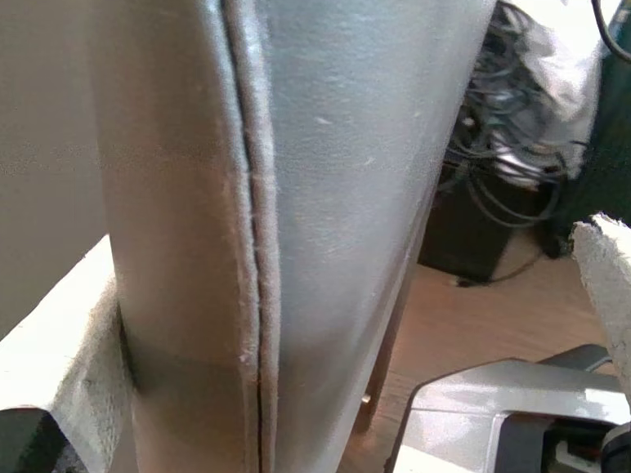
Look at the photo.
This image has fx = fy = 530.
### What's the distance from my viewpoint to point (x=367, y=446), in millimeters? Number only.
795

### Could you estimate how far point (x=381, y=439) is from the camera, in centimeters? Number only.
80.7

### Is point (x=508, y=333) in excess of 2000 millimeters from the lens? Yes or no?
no

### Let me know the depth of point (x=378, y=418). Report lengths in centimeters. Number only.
84.1

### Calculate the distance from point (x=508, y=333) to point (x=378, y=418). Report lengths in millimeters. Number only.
334

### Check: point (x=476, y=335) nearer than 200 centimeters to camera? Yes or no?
yes

